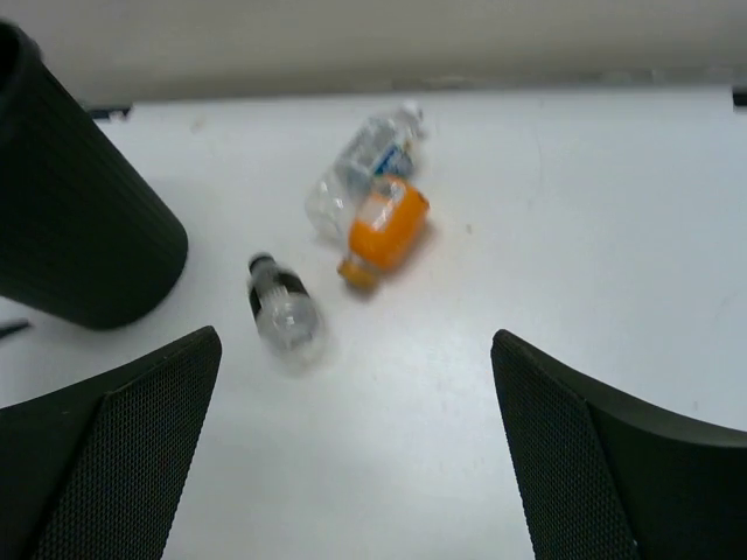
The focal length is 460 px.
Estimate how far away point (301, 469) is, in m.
0.439
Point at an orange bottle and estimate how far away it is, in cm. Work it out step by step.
Position in the image: (390, 221)
Opposite edges: (353, 285), (409, 184)
Apparent size = sqrt((409 - 353)**2 + (285 - 184)**2) = 115 px
Actual size ~ 12.0 cm
Depth = focal length * actual size / apparent size = 460 * 12.0 / 115 = 48.0 cm
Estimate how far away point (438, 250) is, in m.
0.513
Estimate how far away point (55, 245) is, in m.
0.422
